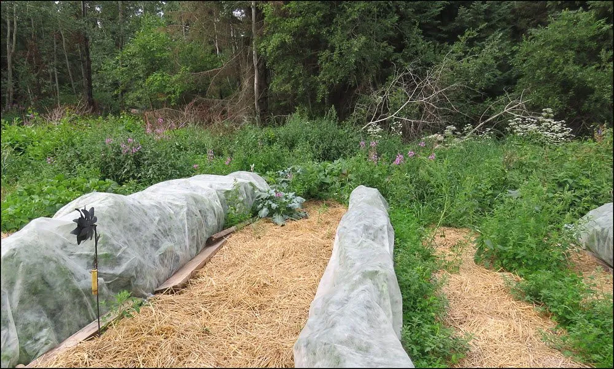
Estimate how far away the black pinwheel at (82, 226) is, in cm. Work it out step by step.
Endpoints: (85, 207), (78, 244)
True size ≈ 20.5 cm
Apparent size = sqrt((85 - 78)^2 + (244 - 207)^2) = 38 px
Focal length ≈ 340 px
Depth = focal length * true size / apparent size = 340 * 20.5 / 38 = 183.4 cm
